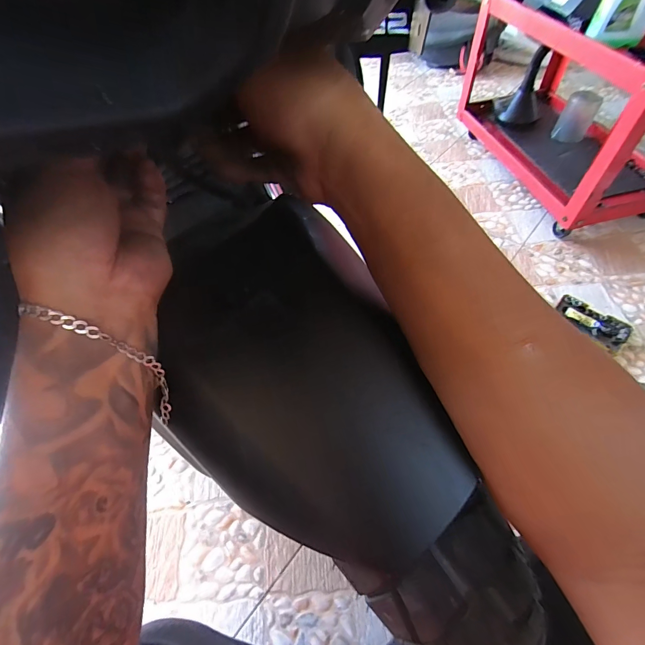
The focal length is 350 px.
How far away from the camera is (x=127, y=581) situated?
0.569 feet

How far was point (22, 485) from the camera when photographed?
0.14 meters

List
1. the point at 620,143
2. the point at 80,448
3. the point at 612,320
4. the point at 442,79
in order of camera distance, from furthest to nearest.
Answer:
1. the point at 442,79
2. the point at 612,320
3. the point at 620,143
4. the point at 80,448

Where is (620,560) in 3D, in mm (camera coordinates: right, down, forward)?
(133, 106, 154)

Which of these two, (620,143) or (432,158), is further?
(432,158)

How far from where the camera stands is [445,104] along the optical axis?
1481mm

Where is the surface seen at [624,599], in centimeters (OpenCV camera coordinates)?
(13.3, 12.2, 15.3)

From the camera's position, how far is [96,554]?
15.9 centimetres

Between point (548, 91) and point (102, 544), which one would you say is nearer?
point (102, 544)

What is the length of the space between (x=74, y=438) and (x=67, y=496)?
0.079 feet

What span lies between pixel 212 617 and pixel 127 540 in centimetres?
53.7

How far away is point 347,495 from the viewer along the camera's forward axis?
196 millimetres

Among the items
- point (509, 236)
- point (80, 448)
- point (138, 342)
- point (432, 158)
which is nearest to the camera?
point (80, 448)

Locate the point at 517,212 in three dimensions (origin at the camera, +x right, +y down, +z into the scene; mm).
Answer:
(602, -339, 1073)

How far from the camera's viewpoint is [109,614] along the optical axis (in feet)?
0.53

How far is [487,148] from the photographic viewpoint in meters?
1.25

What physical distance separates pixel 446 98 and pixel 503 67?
44.2 centimetres

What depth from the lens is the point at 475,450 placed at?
0.17 meters

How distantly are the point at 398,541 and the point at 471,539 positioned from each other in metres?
0.04

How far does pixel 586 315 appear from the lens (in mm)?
824

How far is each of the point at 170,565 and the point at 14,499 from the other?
581mm

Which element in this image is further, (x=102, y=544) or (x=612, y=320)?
(x=612, y=320)

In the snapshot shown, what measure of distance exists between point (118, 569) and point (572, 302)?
1002 millimetres
